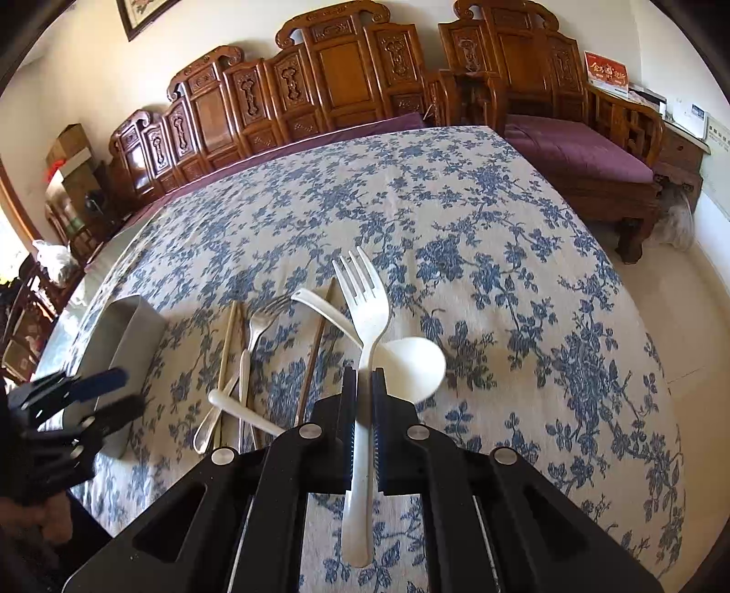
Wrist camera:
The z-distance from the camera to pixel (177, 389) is 0.24 meters.
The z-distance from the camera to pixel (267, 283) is 0.30 meters.
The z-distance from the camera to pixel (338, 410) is 0.09 meters.
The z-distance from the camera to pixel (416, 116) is 0.94 meters.
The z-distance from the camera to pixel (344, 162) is 0.48 meters.
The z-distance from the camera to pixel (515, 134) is 0.63 meters.
